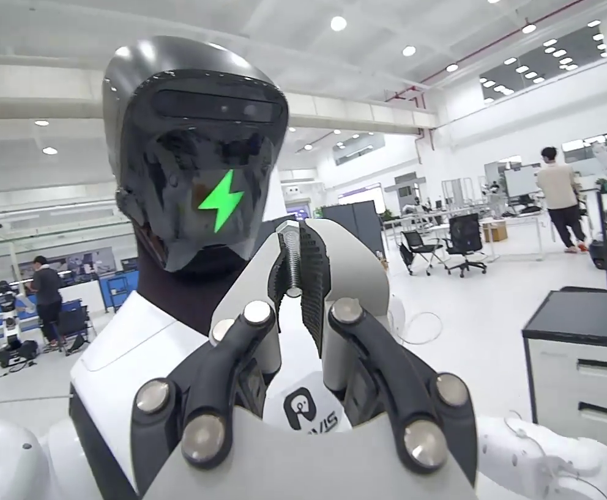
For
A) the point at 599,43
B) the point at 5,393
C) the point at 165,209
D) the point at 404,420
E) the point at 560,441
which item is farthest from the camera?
the point at 599,43

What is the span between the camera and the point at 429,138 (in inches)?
304.34

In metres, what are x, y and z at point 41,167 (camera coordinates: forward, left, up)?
(5.542, 5.033, 1.561)

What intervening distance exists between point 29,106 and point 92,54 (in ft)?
3.627

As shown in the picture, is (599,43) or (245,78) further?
(599,43)

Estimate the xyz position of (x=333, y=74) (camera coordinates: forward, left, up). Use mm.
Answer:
(5793, -537, 3578)

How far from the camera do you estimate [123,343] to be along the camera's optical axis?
28.4 centimetres

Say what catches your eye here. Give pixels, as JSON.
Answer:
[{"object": "threaded bolt", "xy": [290, 259]}]

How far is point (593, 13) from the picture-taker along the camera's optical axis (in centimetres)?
447.1

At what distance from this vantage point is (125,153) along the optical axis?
24.7 cm

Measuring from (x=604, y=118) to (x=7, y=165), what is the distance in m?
11.522

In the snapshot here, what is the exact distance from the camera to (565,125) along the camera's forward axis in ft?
18.415

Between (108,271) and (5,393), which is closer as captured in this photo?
(5,393)

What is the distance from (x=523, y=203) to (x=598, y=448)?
652.7 centimetres

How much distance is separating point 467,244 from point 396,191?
3.250 metres

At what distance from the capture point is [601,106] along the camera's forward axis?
5.043 meters

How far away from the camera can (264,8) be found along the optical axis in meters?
3.900

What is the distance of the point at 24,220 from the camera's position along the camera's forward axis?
225.51 inches
